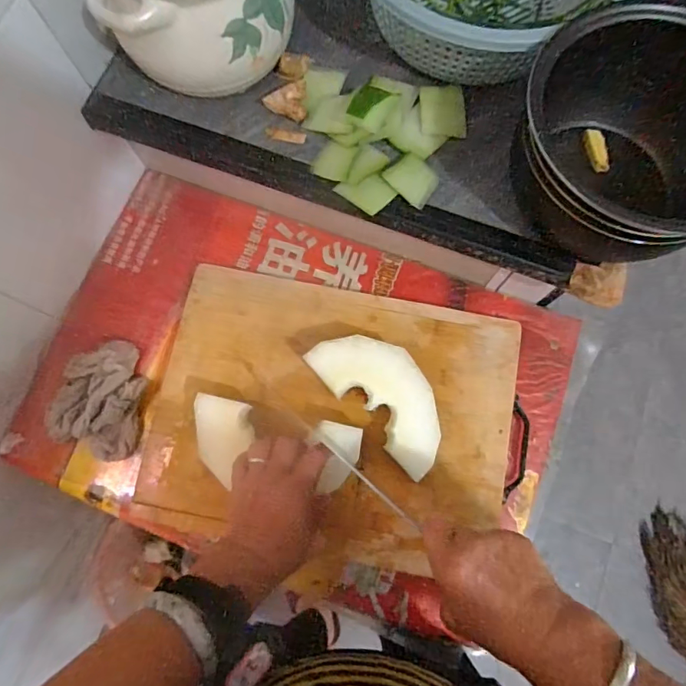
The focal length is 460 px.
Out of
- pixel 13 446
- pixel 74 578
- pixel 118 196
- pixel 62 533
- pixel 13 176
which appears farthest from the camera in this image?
pixel 74 578

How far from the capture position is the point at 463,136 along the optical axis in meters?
0.466

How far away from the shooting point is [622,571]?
116.1cm

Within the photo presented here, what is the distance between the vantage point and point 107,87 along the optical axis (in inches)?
19.65

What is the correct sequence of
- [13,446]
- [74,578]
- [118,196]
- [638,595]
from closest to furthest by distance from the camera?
[13,446] < [118,196] < [74,578] < [638,595]

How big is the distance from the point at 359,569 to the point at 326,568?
0.122 feet

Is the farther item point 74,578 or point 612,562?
point 612,562

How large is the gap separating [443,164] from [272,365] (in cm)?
28.6

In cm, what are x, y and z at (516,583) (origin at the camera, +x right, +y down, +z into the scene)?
(12.1, 16.9, 32.3)

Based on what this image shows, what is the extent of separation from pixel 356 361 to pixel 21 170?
15.07 inches

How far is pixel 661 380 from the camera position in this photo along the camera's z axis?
1235mm

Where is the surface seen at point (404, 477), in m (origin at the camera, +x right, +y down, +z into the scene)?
(0.068, 0.151, 0.517)

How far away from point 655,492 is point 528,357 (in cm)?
94.4

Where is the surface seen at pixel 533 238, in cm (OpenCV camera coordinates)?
(18.5, -10.1, 44.6)

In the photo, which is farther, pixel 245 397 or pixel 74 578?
pixel 74 578

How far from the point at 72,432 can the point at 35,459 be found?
0.230 ft

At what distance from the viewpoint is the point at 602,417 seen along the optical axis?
48.27 inches

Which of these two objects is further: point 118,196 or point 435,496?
point 118,196

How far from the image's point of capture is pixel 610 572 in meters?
1.159

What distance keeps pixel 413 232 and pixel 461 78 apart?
0.156 meters

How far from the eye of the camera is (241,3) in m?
0.406

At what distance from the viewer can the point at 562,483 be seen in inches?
48.34

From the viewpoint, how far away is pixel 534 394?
557 mm
